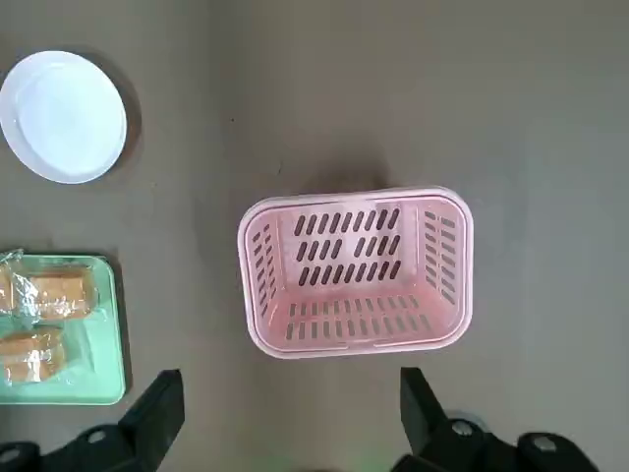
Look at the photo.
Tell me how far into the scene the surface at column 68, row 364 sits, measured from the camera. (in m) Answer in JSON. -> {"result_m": 0.650}
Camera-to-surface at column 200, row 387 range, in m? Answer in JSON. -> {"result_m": 0.656}
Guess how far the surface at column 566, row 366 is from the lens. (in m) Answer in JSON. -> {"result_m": 0.637}
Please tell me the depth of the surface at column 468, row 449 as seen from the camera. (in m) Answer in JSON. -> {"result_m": 0.088}
